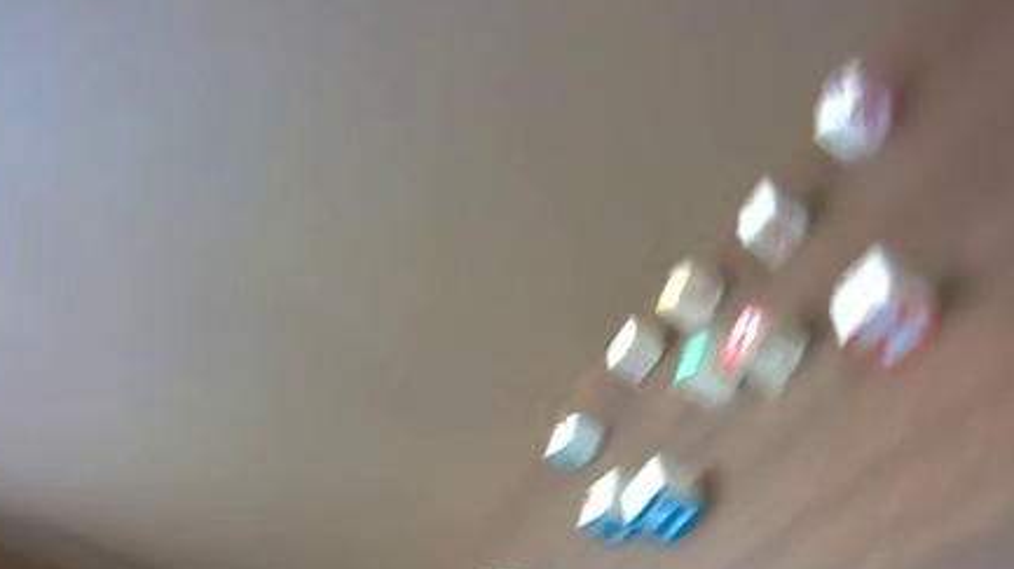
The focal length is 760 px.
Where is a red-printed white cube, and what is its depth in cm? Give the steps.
Pixel: (881, 296)
Edges: (844, 274), (917, 347)
Span in the image = √((917 − 844)² + (347 − 274)²) = 103 px
Actual span ≈ 4.5 cm
Depth = focal length × actual span / span in the image = 760 × 4.5 / 103 = 33.2 cm
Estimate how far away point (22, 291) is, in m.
0.717
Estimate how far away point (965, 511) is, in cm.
26.6
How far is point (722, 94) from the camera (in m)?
0.543
